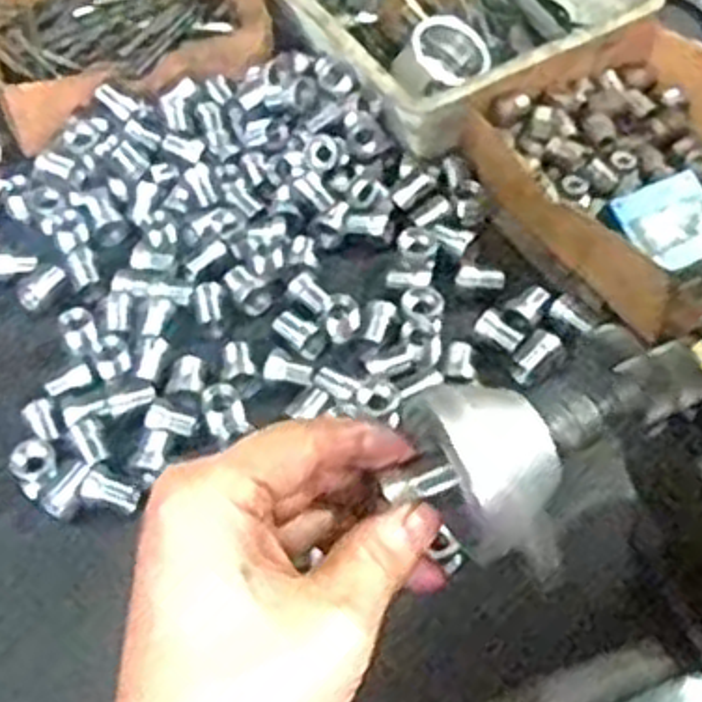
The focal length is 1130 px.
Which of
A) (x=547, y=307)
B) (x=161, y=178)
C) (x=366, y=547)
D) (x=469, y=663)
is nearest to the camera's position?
(x=366, y=547)

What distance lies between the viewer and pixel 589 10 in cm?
67.9

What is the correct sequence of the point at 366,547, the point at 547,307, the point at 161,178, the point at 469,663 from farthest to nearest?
the point at 161,178, the point at 547,307, the point at 469,663, the point at 366,547

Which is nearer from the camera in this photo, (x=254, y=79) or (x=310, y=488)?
(x=310, y=488)

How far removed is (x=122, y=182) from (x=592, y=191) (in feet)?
0.86

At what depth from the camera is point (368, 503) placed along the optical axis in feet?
1.13

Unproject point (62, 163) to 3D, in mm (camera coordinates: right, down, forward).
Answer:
(-163, -106, 623)

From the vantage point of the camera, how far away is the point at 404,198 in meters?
0.62

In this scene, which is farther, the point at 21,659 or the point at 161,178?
the point at 161,178

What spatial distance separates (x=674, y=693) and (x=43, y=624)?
0.26 m

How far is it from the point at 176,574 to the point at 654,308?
343 mm

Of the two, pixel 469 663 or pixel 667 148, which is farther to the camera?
pixel 667 148

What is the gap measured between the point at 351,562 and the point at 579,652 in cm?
20.4

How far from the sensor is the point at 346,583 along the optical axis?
30.3cm

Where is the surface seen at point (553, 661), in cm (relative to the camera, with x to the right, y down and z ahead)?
(8.2, 12.7, 47.7)

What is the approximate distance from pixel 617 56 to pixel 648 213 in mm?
122

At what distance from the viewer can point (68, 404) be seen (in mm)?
539

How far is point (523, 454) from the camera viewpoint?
1.083 ft

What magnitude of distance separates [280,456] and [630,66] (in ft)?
1.42

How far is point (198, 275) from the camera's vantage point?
23.44 inches

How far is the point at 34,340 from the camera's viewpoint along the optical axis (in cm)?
58.0

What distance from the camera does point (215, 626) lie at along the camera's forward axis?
28.7 centimetres

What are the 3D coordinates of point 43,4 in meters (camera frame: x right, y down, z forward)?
(-0.196, -0.221, 0.697)
